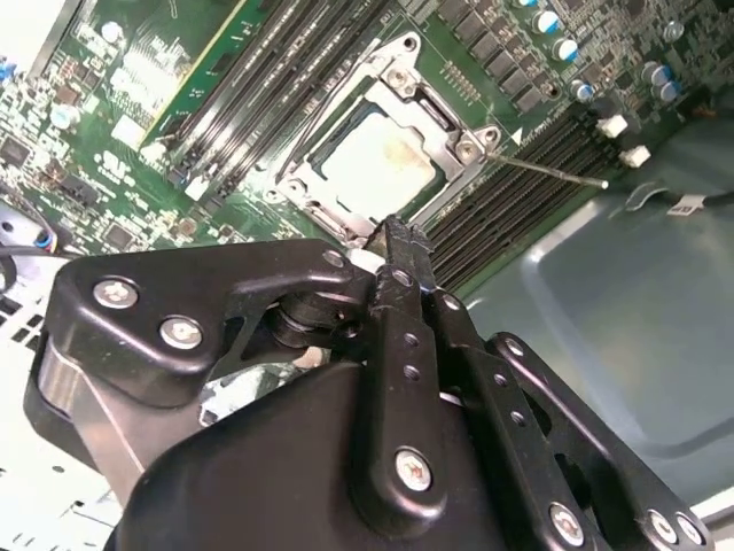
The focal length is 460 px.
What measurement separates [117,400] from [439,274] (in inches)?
7.94

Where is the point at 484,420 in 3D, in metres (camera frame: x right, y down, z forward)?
(0.022, 0.027, 0.082)

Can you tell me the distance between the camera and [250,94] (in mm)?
199

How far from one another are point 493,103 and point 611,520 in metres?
0.173

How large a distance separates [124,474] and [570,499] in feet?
0.217

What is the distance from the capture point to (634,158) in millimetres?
202

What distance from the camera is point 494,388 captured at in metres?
0.089

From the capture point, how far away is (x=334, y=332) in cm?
11.2

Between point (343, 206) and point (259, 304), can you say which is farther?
point (343, 206)

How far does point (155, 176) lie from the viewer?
0.723ft

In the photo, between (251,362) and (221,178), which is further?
(221,178)

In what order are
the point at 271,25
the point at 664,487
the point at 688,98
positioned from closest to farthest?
the point at 664,487
the point at 271,25
the point at 688,98

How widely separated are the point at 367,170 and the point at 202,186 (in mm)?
76

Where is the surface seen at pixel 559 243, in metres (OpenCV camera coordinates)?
(0.101, -0.015, 0.237)

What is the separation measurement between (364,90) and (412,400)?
15.9 centimetres

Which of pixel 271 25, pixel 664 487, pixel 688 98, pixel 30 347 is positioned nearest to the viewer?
pixel 664 487

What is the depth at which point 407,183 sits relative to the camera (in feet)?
0.711

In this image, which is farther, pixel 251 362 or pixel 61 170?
pixel 61 170

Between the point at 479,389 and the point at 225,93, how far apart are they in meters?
0.170

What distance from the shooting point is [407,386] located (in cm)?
7.8

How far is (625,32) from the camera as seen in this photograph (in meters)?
0.191

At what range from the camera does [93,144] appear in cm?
21.1

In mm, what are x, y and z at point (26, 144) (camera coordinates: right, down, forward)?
(-158, -61, 211)
